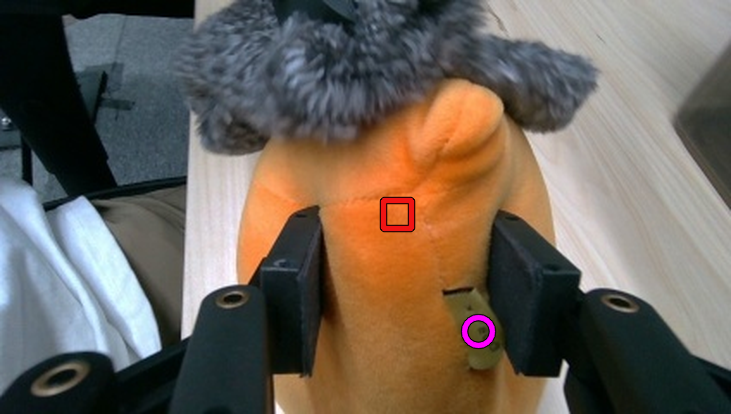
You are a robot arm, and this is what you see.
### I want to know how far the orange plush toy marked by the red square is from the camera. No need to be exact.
The camera is 94 mm from the orange plush toy marked by the red square.

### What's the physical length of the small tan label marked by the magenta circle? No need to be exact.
19 mm end to end.

